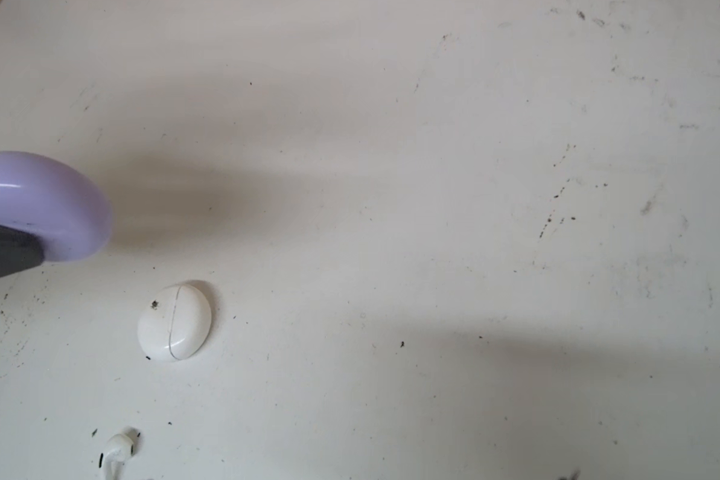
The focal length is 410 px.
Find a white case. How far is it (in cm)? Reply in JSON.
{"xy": [175, 320], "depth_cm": 26.0}
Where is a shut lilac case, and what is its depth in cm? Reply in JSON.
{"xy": [36, 200], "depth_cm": 14.0}
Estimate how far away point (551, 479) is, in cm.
19.0
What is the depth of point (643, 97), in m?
0.255
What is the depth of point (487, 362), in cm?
21.8
